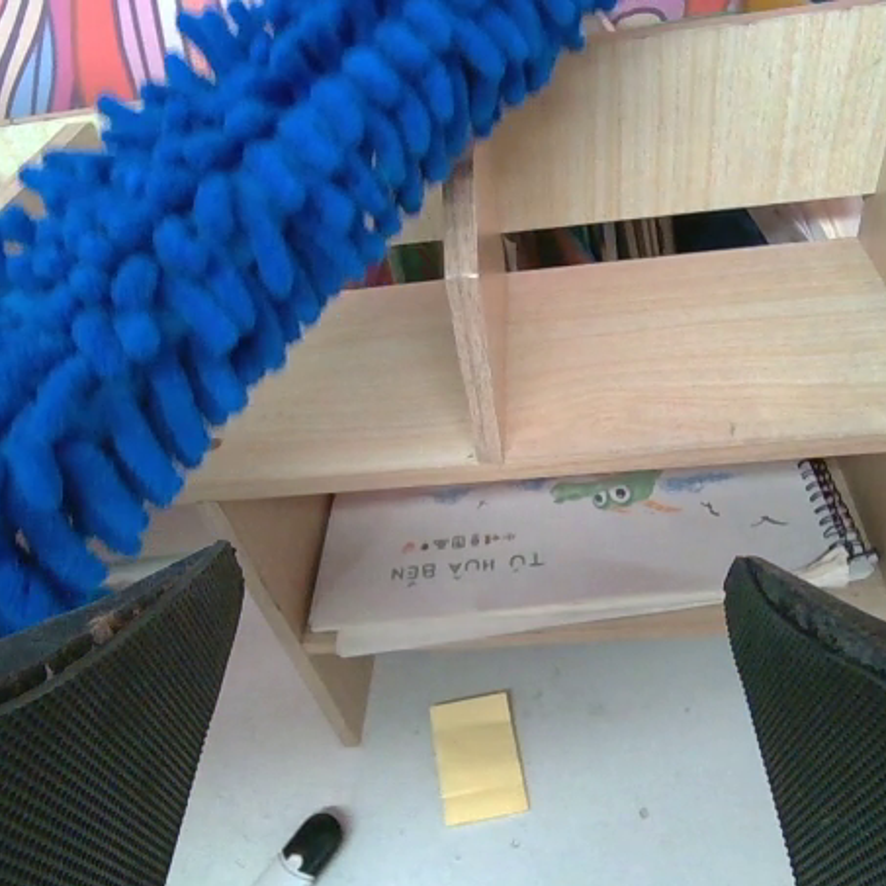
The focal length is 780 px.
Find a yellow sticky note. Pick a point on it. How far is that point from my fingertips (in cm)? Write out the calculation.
Where the fingertips would meet: pixel (482, 568), depth: about 14.9 cm
Yellow sticky note: pixel (478, 755), depth: about 48.7 cm
Forward = object depth - fingertip depth = 48.7 - 14.9 = 33.8 cm
Right of the fingertips: about -0.6 cm
Down from the fingertips: about 15.8 cm
Total distance = sqrt(forward^2 + right^2 + down^2) = sqrt(33.8^2 + (-0.6)^2 + 15.8^2) = 37.3 cm
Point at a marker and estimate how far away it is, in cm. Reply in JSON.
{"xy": [288, 861], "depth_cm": 44.6}
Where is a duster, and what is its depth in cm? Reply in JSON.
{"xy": [163, 294], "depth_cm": 16.0}
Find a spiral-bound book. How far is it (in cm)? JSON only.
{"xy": [591, 550], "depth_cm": 41.8}
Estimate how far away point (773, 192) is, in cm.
37.0
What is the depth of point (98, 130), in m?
0.359
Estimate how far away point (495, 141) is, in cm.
35.6
